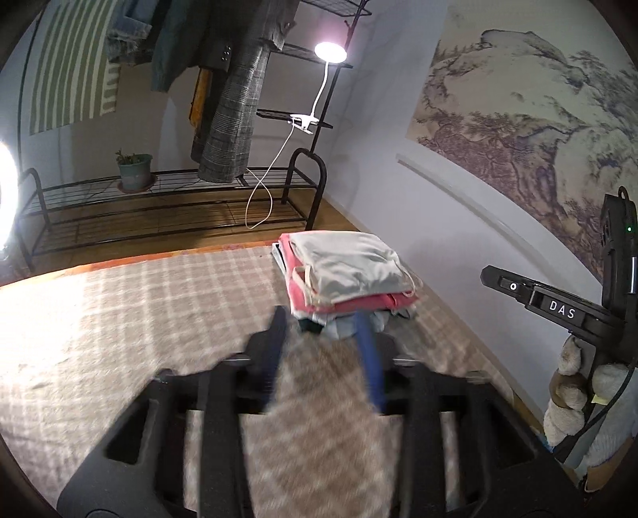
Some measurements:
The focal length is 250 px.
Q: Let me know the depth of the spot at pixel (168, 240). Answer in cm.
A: Around 91.1 cm
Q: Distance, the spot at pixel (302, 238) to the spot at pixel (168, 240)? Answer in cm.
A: Around 76.8 cm
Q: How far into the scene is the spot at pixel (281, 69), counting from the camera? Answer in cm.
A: Around 105.7 cm
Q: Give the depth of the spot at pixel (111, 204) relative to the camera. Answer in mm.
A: Around 927 mm
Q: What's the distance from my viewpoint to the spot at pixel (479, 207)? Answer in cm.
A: Around 83.1 cm
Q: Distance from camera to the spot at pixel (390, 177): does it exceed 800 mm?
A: Yep
